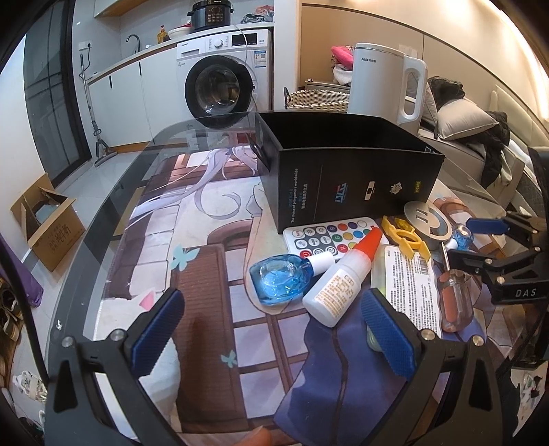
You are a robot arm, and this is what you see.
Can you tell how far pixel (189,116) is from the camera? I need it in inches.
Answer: Close to 50.2 in.
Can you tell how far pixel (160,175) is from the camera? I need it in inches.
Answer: Close to 10.2 in.
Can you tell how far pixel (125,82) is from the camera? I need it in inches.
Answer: Close to 42.7 in.
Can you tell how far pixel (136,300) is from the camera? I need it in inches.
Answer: Close to 4.9 in.
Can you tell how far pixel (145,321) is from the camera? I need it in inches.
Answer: Close to 2.8 in.
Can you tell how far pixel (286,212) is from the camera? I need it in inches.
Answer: Close to 6.3 in.
